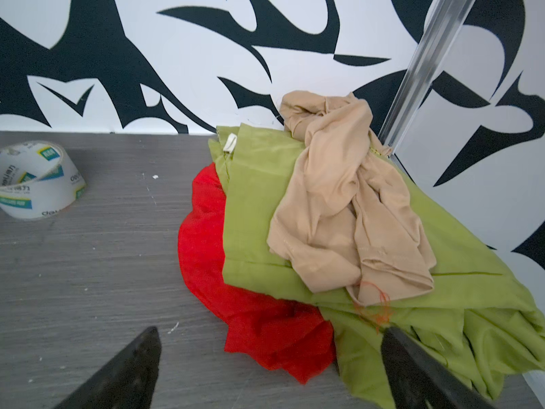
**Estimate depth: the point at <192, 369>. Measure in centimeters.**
19.7 cm

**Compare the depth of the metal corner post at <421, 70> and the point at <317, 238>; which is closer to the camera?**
The point at <317, 238>

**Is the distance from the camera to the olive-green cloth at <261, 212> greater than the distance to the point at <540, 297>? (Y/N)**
N

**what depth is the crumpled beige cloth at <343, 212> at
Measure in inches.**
9.1 in

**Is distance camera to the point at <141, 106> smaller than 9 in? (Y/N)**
N

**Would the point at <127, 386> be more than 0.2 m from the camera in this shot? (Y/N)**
N

